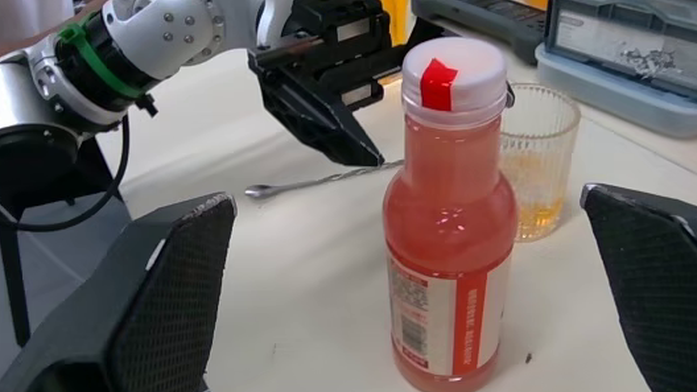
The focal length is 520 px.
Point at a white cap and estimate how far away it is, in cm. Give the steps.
Pixel: (453, 75)
Edges: (403, 83), (506, 83)
Size in pixels = 506 - 403 = 103 px
Physical size ≈ 3.6 cm
Distance from the camera = focal length * physical size / size in pixels = 520 * 3.6 / 103 = 18.2 cm
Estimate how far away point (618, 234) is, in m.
0.091
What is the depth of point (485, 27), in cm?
59.2
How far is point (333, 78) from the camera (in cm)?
28.4
